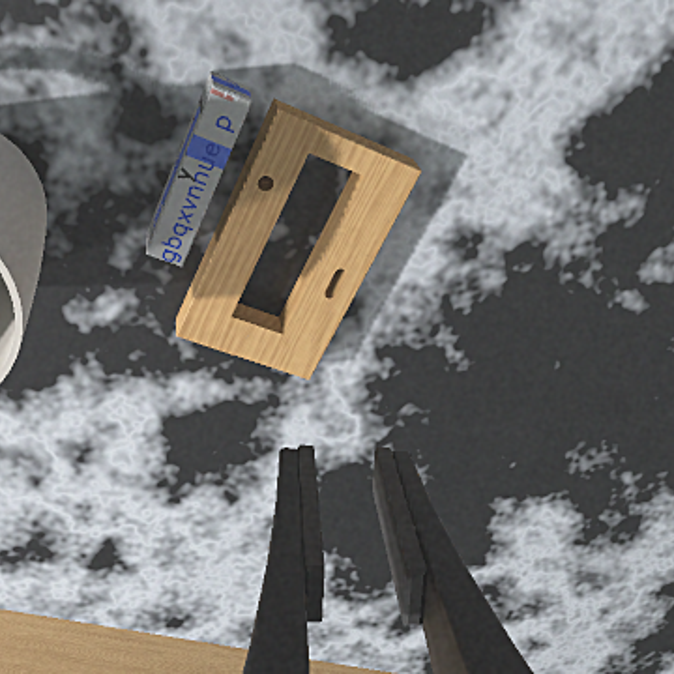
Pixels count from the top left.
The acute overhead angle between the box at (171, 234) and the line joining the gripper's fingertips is 68 deg.
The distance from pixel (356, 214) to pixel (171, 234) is 3.5 inches.
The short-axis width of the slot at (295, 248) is 1.1 inches.
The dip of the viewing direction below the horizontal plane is 59 deg.
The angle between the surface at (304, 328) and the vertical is 90 deg.
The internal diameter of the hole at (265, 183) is 0.3 inches.
